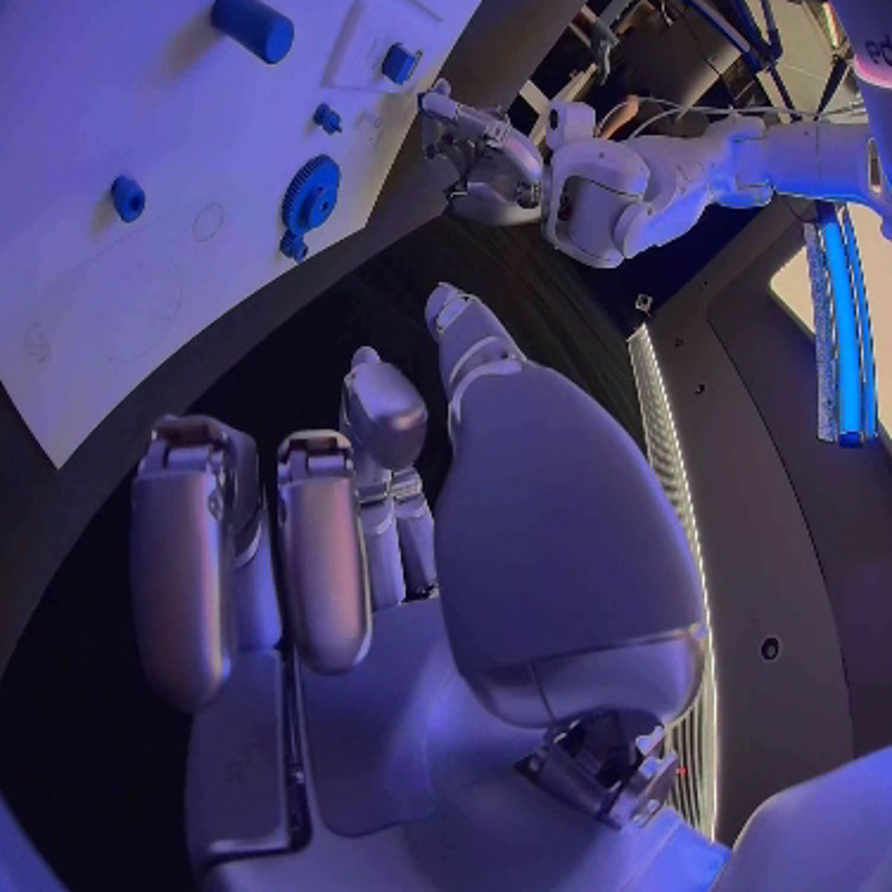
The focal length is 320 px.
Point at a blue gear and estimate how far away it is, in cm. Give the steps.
Position in the image: (311, 195)
Edges: (285, 249), (330, 160)
Size in the image = √((330 − 285)² + (249 − 160)²) = 100 px
Actual size ≈ 7.3 cm
Distance from the camera = focal length × actual size / size in the image = 320 × 7.3 / 100 = 23.4 cm
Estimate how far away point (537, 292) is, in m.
1.72
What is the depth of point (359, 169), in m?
0.28
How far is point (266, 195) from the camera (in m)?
0.19
